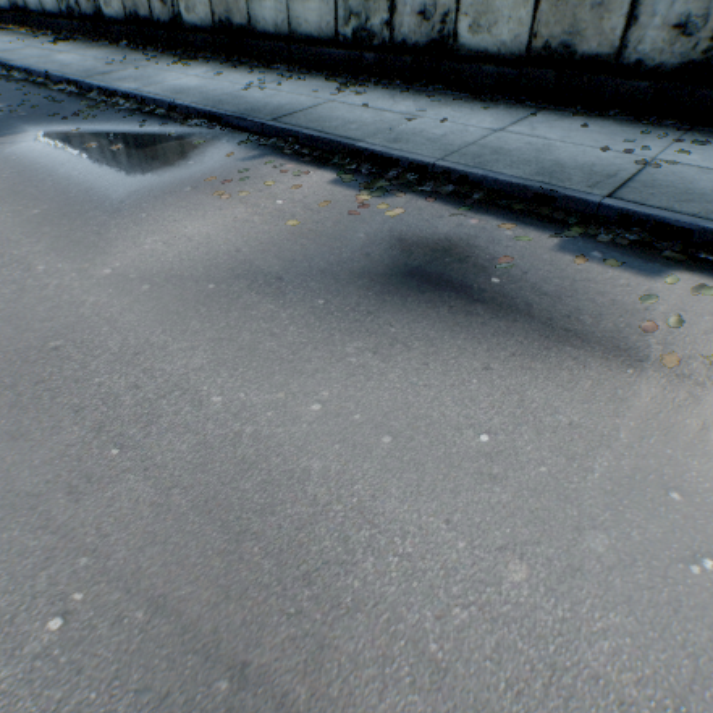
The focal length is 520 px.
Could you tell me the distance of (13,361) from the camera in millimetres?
3587

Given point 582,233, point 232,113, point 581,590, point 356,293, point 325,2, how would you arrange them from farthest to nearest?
point 325,2 > point 232,113 > point 582,233 > point 356,293 > point 581,590

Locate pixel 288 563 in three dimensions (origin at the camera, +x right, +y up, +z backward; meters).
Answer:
(-0.32, -0.97, -2.38)

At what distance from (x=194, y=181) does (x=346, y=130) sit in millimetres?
2208

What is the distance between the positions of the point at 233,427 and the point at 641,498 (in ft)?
7.30

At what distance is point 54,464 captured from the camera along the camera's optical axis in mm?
2847

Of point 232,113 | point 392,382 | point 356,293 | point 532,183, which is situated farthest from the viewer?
point 232,113

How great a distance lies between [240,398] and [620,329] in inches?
107

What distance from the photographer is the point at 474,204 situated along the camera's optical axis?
5548 mm

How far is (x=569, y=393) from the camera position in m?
3.27

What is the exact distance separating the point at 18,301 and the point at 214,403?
2.30 meters

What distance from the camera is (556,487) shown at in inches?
107

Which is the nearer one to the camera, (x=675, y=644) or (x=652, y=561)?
(x=675, y=644)

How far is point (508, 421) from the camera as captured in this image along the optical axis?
3088mm

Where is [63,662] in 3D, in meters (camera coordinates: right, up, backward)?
(-1.21, -1.26, -2.04)

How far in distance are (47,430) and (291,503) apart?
5.35 ft

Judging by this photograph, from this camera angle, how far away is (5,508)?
2.62m

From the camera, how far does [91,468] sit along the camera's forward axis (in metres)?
2.83

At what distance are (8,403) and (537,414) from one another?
3336 millimetres

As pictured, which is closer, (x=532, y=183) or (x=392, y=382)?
(x=392, y=382)

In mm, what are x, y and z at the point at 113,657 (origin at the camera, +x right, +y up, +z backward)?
(-1002, -1242, -2054)

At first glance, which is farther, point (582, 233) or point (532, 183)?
point (532, 183)

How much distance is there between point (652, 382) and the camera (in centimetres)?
334
